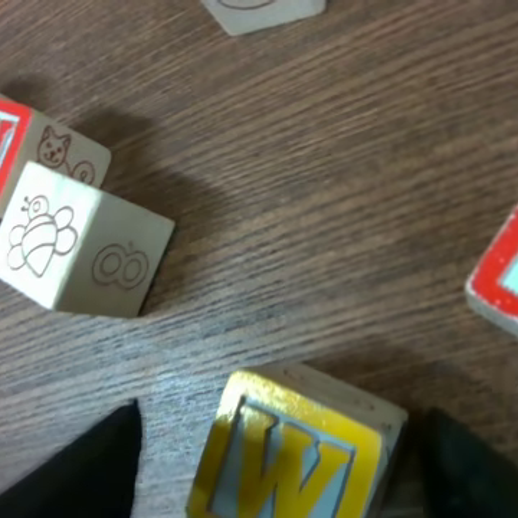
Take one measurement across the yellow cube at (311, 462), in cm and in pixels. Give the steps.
Real span ≈ 3.1 cm
Opposite edges: (212, 429), (382, 486)
Apparent span = √((382 - 212)² + (486 - 429)²) = 179 px
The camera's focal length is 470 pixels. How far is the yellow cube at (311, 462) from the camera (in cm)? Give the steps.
Distance = focal length · real span / apparent span = 470 · 3.1 / 179 = 8.1 cm
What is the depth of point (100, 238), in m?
0.112
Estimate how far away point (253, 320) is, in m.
0.119
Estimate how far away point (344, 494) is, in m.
0.075
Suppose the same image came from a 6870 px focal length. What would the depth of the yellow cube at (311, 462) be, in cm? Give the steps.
Distance = focal length · real span / apparent span = 6870 · 3.1 / 179 = 119.0 cm
